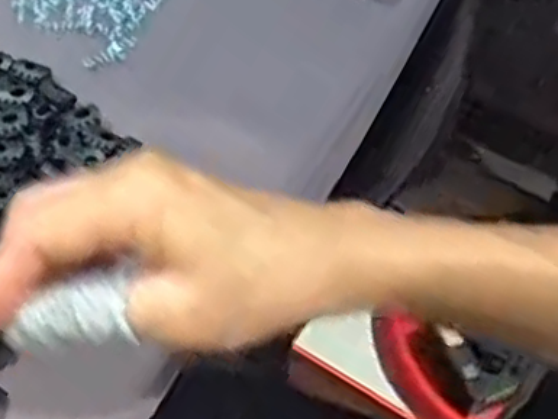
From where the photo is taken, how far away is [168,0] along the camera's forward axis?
20.29 inches

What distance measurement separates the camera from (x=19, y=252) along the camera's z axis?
27.6 centimetres

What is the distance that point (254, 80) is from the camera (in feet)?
1.726

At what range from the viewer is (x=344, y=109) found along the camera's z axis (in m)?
0.536

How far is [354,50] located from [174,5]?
118 millimetres

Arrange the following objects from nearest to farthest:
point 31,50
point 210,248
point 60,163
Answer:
1. point 210,248
2. point 60,163
3. point 31,50

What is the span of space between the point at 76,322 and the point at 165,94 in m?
0.256

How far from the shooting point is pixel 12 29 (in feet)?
1.624

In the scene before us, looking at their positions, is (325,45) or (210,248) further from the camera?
(325,45)

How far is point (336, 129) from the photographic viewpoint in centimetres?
53.8

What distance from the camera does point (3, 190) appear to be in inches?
15.60

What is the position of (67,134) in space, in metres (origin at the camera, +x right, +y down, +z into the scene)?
(-0.111, -0.040, 0.435)

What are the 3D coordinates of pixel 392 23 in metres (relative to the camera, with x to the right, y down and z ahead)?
(0.072, -0.119, 0.530)

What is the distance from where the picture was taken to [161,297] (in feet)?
0.887

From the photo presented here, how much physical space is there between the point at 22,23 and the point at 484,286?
330 millimetres

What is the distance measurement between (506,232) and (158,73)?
0.256 meters

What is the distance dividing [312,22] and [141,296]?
30.3cm

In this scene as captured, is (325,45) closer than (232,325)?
No

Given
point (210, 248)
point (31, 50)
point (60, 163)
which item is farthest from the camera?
point (31, 50)

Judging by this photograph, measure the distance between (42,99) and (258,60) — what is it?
0.146 meters

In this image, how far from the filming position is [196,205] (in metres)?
0.272

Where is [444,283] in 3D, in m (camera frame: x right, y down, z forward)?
(0.057, 0.025, 0.298)

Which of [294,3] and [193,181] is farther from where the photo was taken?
[294,3]
